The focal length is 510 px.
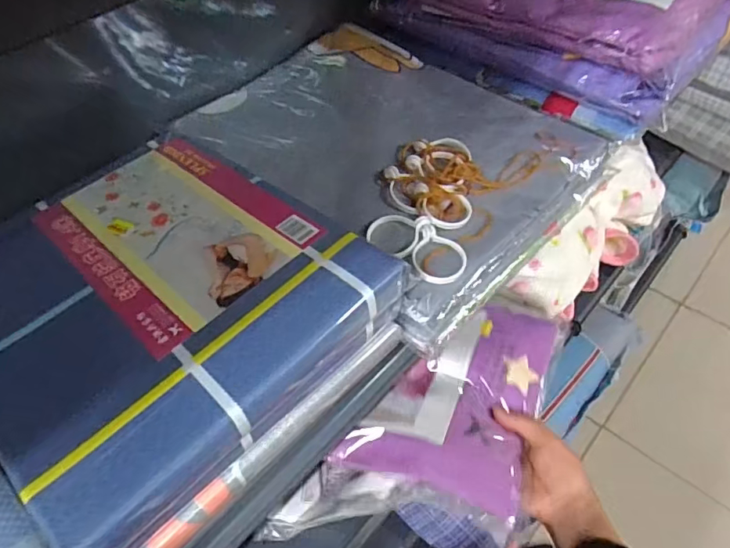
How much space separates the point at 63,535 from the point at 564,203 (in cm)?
42.1

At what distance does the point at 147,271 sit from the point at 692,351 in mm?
2152

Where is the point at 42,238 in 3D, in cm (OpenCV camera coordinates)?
(-24.7, -2.7, 38.8)

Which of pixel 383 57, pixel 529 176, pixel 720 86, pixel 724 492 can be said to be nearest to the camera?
pixel 529 176

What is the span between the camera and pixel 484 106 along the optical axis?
1.702ft

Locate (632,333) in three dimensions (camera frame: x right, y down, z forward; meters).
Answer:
(0.721, 0.161, 1.364)

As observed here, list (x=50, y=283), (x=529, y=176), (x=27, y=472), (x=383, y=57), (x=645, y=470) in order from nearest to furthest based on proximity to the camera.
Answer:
(x=27, y=472), (x=50, y=283), (x=529, y=176), (x=383, y=57), (x=645, y=470)

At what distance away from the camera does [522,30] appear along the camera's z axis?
1.698ft

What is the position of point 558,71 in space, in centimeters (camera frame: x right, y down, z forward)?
(20.7, -21.7, 54.2)

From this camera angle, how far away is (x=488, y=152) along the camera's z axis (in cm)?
47.1

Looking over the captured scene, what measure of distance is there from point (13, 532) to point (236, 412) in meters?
0.12

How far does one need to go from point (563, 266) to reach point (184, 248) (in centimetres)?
57.3

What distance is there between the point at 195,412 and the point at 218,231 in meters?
0.15

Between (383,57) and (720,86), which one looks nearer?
(383,57)

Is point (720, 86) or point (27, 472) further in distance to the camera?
point (720, 86)

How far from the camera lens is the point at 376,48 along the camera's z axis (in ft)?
1.93

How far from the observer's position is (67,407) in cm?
28.2

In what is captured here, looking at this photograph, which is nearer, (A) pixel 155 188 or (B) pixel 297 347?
(B) pixel 297 347

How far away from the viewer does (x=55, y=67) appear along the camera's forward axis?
46.4 cm

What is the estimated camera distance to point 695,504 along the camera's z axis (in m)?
1.36

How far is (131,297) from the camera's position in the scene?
33.6cm

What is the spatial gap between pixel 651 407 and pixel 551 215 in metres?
1.98

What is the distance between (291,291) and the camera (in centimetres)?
32.5
